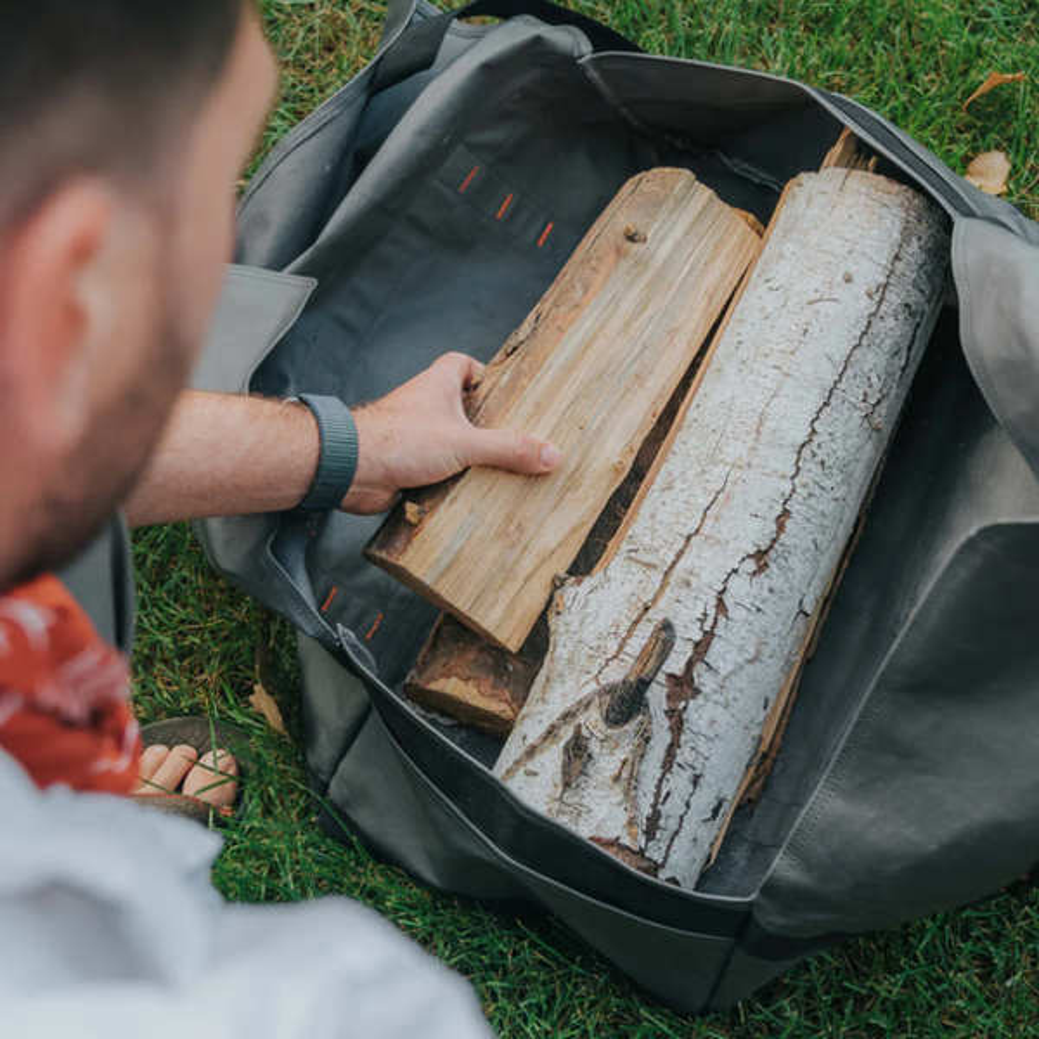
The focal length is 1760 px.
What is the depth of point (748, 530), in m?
0.933
